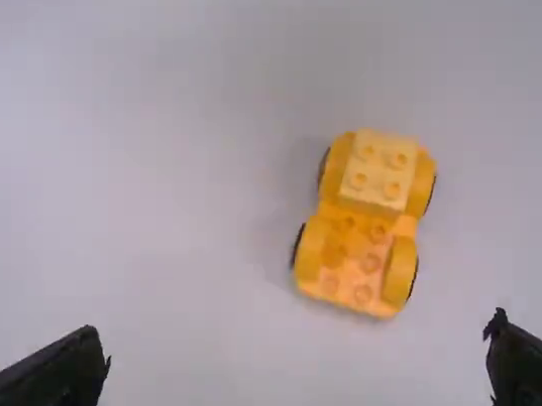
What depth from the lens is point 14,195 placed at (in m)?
0.252

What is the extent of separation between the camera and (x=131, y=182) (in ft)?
0.808

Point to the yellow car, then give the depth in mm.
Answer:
(371,230), 193 mm

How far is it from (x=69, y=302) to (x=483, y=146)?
25.6 cm

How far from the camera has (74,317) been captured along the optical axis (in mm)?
219

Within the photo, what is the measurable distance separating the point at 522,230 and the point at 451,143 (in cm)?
6.4

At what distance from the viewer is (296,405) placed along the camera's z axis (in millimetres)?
191

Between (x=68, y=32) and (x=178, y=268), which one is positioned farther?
(x=68, y=32)

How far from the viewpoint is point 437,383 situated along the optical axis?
187 mm

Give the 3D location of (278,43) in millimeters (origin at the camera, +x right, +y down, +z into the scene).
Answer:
(5, -112, 276)

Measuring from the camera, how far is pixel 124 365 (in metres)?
0.207

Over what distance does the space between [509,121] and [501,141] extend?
0.016 m

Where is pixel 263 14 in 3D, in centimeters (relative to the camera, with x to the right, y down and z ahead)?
(-0.5, -13.8, 28.8)

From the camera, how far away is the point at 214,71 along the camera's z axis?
0.272m

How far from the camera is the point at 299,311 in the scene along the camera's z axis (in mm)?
207

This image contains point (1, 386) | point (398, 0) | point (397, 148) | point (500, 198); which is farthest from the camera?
point (398, 0)

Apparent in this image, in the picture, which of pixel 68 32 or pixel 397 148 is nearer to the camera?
pixel 397 148

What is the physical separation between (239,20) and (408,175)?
0.181m
